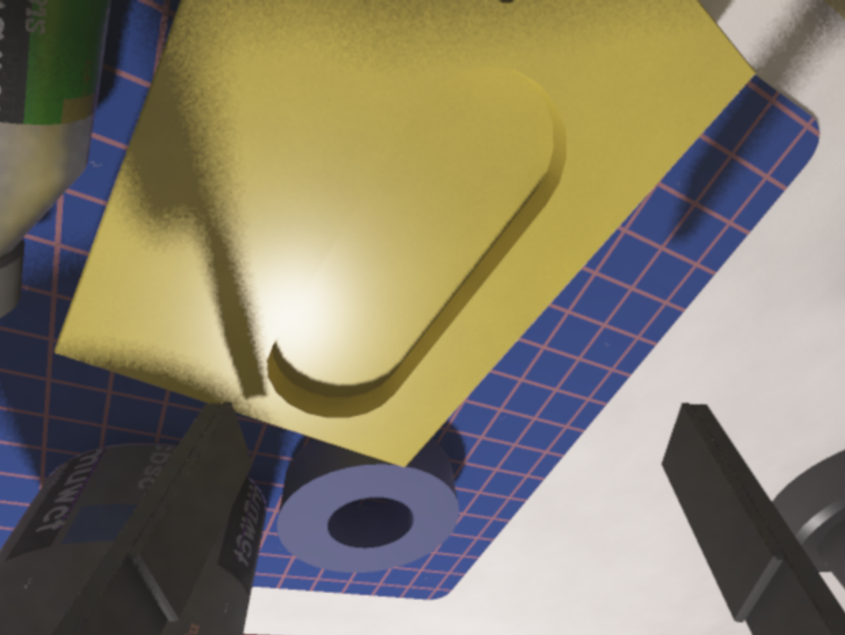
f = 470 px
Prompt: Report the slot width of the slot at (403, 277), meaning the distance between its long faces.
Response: 3.6 cm

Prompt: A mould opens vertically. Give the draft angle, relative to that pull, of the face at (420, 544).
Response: 90°

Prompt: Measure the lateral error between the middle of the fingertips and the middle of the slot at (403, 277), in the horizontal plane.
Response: 3.3 cm

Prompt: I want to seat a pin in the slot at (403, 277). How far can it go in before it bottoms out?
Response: 0.9 cm

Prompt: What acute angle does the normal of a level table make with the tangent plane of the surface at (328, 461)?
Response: 0°

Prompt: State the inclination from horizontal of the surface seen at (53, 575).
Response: 90°

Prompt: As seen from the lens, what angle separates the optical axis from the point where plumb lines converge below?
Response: 34°

